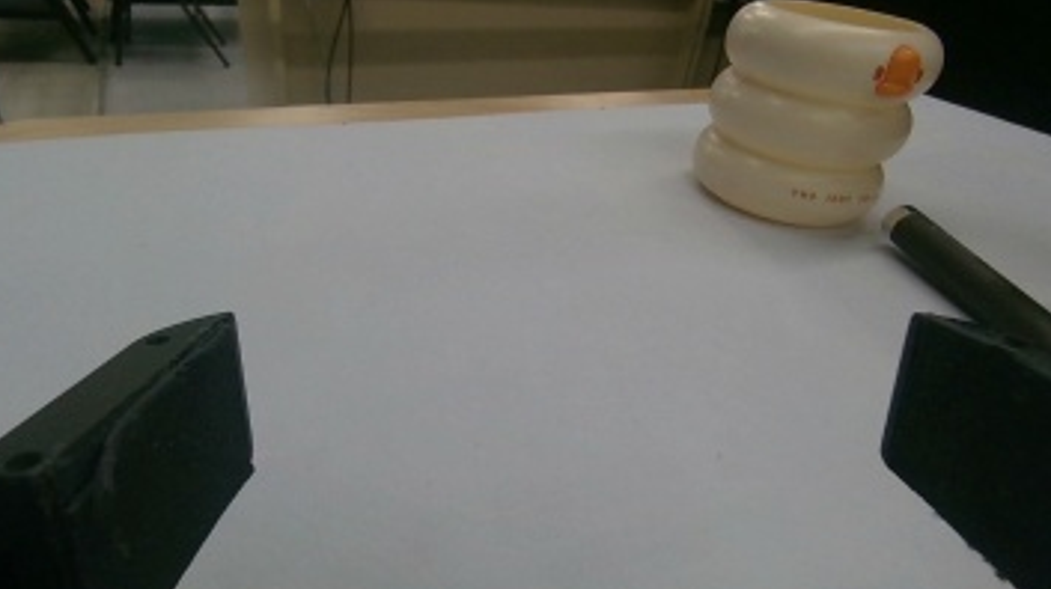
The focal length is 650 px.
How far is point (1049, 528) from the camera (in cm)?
7.5
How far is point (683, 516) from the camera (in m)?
0.178
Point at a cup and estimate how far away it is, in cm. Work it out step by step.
Pixel: (832, 63)
Endpoints: (712, 83), (907, 139)
Size in the image = sqrt((907 - 712)**2 + (139 - 83)**2) = 203 px
Actual size ~ 10.1 cm
Distance from the camera = focal length * actual size / size in the image = 650 * 10.1 / 203 = 32.3 cm
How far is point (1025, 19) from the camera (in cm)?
111.5
